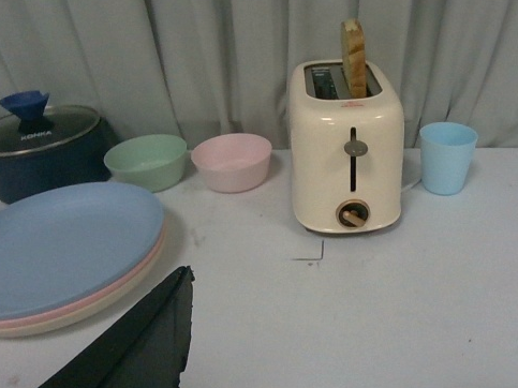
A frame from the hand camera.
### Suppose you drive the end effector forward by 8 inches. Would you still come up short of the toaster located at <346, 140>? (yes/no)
yes

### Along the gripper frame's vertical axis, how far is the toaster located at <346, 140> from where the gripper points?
down by 4.9 inches

